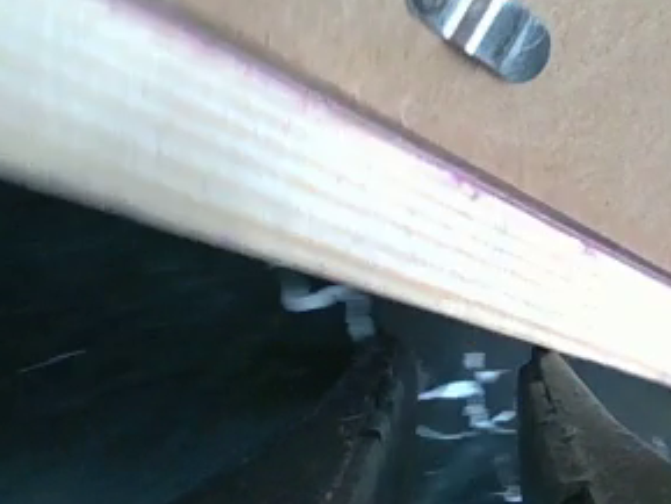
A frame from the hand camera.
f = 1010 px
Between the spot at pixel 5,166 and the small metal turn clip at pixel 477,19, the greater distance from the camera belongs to the small metal turn clip at pixel 477,19.
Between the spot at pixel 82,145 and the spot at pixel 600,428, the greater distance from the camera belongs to the spot at pixel 600,428.
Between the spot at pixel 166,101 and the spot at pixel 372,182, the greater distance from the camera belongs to the spot at pixel 372,182.
